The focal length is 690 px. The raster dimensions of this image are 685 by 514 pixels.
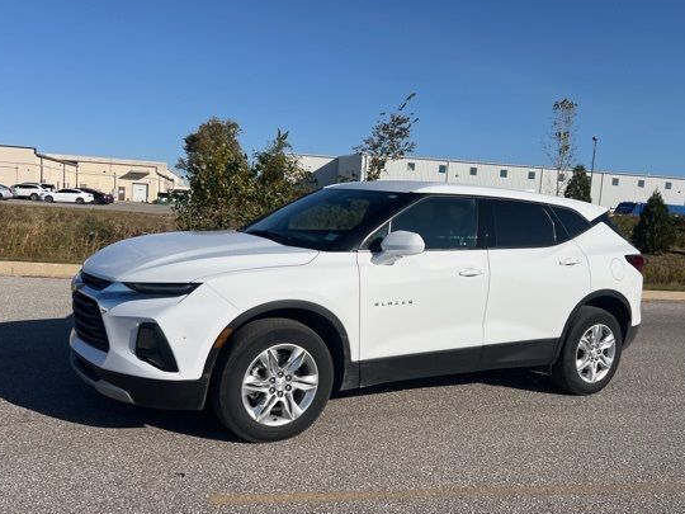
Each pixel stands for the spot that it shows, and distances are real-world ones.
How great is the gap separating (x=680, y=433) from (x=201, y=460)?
3583 mm

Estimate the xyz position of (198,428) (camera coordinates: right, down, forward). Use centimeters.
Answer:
(-98, 117, 467)

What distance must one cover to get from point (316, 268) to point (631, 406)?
3.17 meters

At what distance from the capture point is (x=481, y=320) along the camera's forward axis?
5.22 m

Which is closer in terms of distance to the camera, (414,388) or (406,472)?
(406,472)

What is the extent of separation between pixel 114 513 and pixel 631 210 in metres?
68.1

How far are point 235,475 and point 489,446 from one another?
70.3 inches

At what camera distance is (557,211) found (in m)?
5.97

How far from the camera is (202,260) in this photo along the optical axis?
4309mm

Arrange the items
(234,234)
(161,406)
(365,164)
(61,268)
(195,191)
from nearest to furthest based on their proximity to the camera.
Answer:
1. (161,406)
2. (234,234)
3. (61,268)
4. (195,191)
5. (365,164)

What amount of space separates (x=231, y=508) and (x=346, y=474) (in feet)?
2.61

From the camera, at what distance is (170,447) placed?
4.33 meters

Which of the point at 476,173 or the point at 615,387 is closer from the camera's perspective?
the point at 615,387

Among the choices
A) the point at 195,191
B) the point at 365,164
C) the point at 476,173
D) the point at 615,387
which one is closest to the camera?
the point at 615,387

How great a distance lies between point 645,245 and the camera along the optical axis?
83.9ft

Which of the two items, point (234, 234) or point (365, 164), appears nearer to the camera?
point (234, 234)

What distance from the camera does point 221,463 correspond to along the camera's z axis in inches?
163

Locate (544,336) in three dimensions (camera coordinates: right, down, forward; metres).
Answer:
(1.66, 0.66, 5.62)

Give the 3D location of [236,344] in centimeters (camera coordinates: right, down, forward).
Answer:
(-65, 54, 423)

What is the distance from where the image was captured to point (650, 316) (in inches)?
432

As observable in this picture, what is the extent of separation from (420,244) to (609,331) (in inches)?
96.2

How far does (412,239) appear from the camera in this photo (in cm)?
460

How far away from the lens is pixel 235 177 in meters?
13.2
